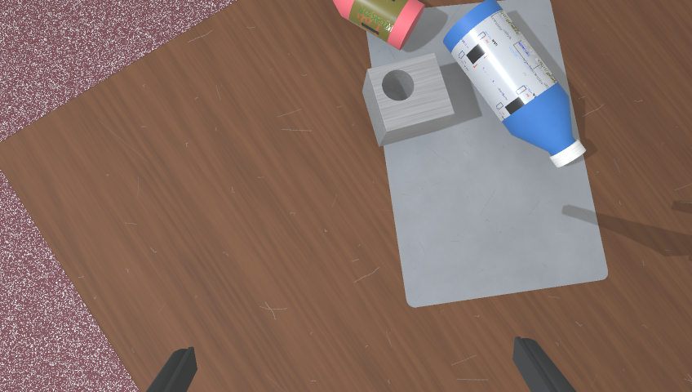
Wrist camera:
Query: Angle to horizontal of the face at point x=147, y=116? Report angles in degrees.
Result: 0
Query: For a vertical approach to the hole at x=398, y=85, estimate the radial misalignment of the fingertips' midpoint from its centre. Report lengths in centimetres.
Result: 19
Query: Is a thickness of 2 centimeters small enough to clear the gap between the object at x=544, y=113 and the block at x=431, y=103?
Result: yes
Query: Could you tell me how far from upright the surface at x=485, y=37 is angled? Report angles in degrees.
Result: 63
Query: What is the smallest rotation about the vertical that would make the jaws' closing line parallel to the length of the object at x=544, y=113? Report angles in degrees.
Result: 57
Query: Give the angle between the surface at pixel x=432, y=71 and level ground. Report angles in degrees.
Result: 0
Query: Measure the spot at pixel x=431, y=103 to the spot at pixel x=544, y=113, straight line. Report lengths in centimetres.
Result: 11
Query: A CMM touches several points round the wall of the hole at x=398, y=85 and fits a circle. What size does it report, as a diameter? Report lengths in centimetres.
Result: 3
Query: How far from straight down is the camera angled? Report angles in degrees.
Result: 8
